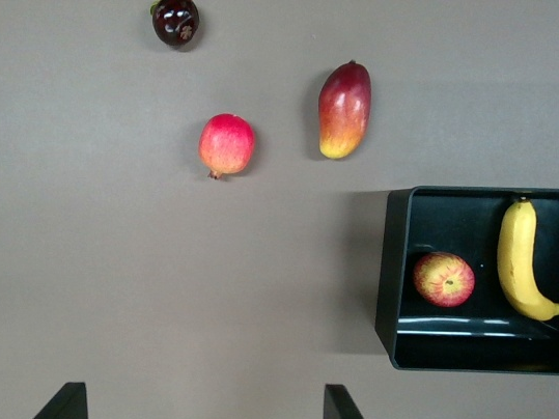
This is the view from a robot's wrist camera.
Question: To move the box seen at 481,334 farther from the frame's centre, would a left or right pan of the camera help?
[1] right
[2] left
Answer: 2

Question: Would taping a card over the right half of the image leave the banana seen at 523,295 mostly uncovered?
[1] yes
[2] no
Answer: 2

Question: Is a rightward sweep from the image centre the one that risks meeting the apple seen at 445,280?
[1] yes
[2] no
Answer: 1

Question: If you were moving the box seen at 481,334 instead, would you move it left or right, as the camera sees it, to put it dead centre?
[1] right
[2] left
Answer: 2

